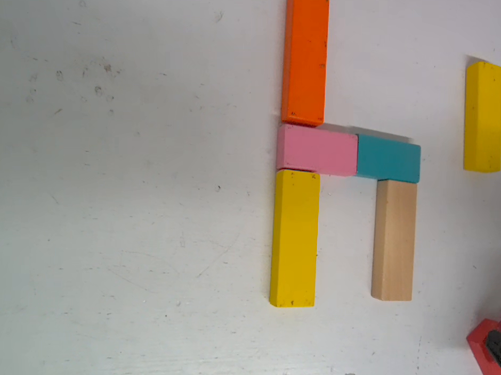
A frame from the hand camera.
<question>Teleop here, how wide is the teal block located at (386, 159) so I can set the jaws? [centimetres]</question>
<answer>2.9 centimetres</answer>
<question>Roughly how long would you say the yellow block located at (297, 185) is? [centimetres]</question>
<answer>8.9 centimetres</answer>
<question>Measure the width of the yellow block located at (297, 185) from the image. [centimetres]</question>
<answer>3.1 centimetres</answer>
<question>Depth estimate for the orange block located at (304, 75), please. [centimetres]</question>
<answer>25.4 centimetres</answer>
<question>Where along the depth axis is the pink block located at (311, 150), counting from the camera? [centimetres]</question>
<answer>25.3 centimetres</answer>
